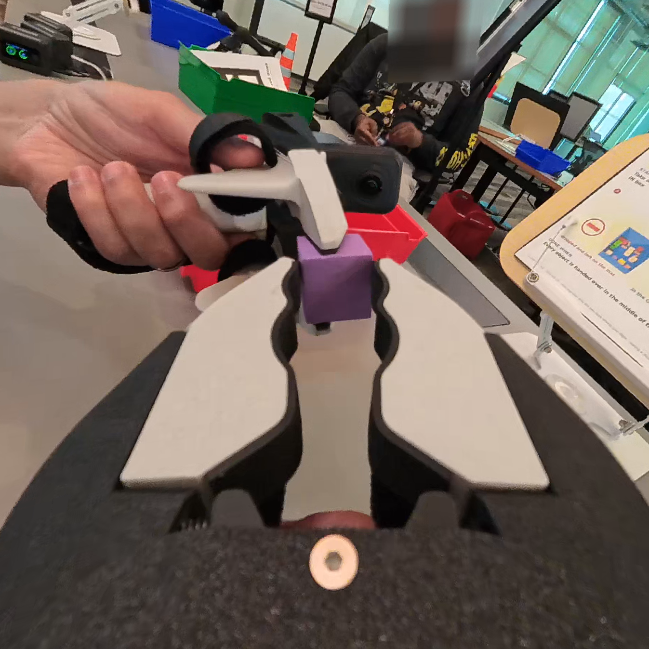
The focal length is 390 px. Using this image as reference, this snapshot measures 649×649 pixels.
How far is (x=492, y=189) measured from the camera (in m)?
4.341

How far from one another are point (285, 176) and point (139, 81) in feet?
3.211

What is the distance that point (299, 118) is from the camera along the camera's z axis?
17.7 cm

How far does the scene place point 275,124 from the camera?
0.603 ft

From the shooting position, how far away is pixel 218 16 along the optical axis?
1.114 meters

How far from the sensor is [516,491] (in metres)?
0.063

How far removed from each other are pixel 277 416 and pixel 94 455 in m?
0.031

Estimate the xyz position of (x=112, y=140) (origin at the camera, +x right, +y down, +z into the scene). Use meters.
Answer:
(-0.111, -0.097, 0.201)

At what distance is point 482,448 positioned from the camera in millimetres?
68

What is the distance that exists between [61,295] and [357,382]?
0.283 meters

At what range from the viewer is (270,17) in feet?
13.962

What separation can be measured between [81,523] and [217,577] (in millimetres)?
24

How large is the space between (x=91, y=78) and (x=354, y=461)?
36.09 inches

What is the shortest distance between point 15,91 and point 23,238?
21.5 cm

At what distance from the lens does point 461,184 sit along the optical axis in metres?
3.032

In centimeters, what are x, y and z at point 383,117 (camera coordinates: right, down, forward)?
(23.3, -79.7, 142.2)

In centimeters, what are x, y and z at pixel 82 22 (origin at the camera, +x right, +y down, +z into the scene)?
(-61.4, -77.2, 95.5)

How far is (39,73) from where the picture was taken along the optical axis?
2.341ft
